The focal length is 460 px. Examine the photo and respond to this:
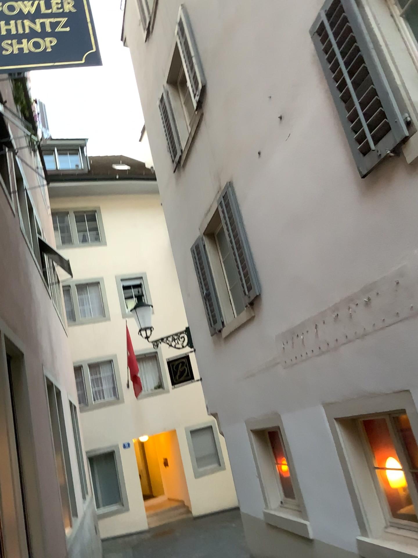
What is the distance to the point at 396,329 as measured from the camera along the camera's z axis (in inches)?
134

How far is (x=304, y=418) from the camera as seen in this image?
4840 mm

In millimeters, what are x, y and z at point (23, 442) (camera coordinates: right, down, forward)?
(-1650, 1517, 4164)

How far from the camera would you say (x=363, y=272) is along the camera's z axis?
366 cm

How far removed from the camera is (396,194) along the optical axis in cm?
317

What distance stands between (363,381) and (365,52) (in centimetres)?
251

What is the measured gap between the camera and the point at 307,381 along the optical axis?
4723 mm

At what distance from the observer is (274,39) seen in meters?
4.46

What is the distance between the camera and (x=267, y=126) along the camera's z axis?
15.9 feet

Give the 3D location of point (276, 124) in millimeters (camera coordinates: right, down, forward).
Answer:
(690, -1496, 4672)

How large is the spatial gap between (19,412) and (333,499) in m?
3.08

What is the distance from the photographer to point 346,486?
4.28m

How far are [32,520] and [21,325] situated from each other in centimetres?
183

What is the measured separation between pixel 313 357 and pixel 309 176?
68.6 inches

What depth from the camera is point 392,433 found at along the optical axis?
3.88 m

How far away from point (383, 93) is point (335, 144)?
0.71 metres

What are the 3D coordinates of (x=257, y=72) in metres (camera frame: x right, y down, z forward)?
(0.52, -2.13, 4.93)
